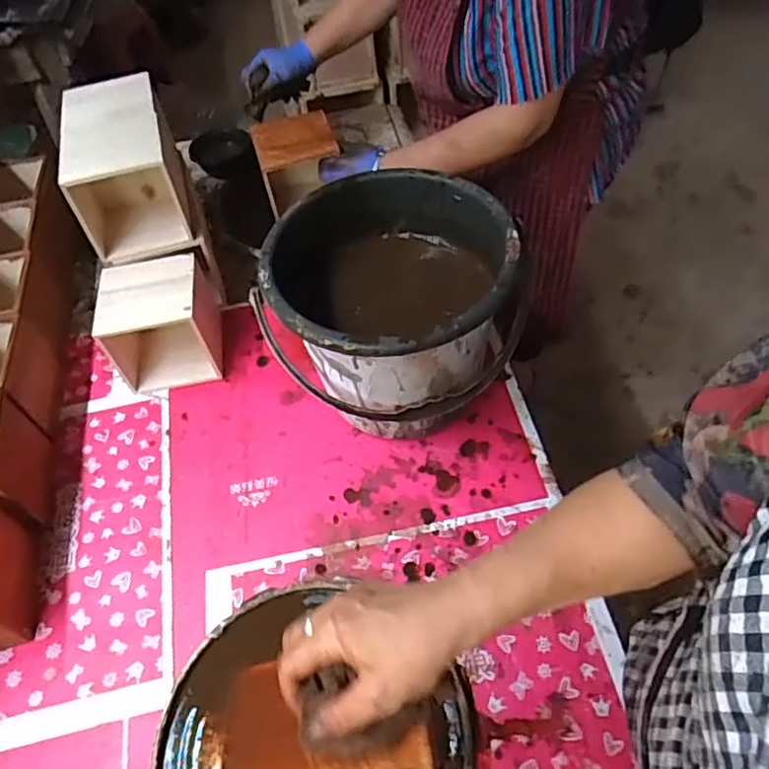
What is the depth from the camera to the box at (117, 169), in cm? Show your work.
Opposite edges: (99, 82), (139, 259)
Real size across the line of sight ≈ 25.6 cm
Size in the image = √((139 - 99)² + (259 - 82)²) = 181 px
Focal length ≈ 600 px
Distance from the camera = focal length · real size / size in the image = 600 · 25.6 / 181 = 84.9 cm
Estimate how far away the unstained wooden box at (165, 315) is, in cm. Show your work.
Opposite edges: (157, 258), (157, 391)
Real size across the line of sight ≈ 18.6 cm
Size in the image = 391 - 258 = 133 px
Distance from the camera = focal length · real size / size in the image = 600 · 18.6 / 133 = 83.9 cm
